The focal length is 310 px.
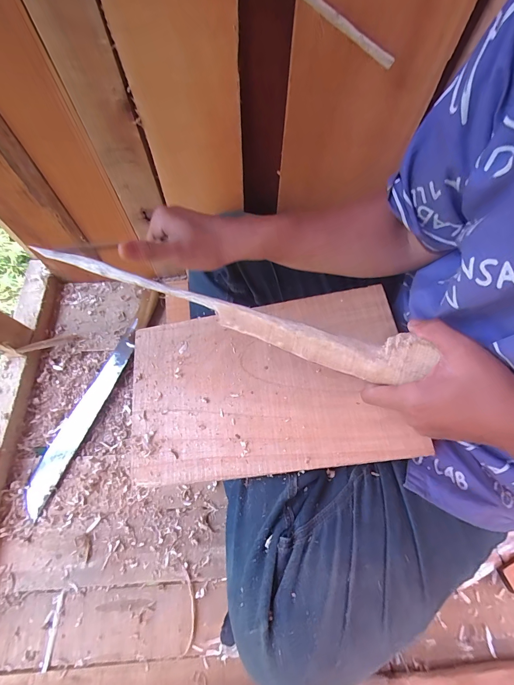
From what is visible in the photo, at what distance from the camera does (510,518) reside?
34.7 cm

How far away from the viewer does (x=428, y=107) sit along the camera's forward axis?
13.76 inches

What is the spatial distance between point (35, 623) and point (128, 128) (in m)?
0.65

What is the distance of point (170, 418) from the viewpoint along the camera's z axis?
14.67 inches

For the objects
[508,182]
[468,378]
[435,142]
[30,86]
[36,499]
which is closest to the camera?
[508,182]

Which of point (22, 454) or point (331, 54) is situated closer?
point (331, 54)

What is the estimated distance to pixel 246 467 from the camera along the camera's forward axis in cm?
33.8

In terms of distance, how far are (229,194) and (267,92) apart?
159 mm

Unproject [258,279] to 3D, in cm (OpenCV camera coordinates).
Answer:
(0.3, -8.4, 41.9)

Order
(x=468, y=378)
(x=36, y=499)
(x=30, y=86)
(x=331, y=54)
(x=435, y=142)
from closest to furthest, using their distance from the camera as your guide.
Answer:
(x=468, y=378), (x=435, y=142), (x=331, y=54), (x=30, y=86), (x=36, y=499)

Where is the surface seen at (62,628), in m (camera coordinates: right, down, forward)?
(-0.265, 0.390, 0.427)

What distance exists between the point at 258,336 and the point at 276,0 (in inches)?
11.95

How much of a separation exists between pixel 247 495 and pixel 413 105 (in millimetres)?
471

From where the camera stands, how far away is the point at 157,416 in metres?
0.38

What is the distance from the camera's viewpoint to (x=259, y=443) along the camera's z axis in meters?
0.34

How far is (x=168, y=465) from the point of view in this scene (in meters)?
0.35

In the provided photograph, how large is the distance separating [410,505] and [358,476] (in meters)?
0.06

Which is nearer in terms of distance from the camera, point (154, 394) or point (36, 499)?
point (154, 394)

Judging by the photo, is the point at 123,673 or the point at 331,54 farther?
the point at 123,673

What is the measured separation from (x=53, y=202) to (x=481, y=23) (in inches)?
21.15

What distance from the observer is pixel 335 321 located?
38.4cm

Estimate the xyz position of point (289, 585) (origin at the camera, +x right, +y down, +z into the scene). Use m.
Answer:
(0.028, 0.209, 0.269)

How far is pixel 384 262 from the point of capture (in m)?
0.36
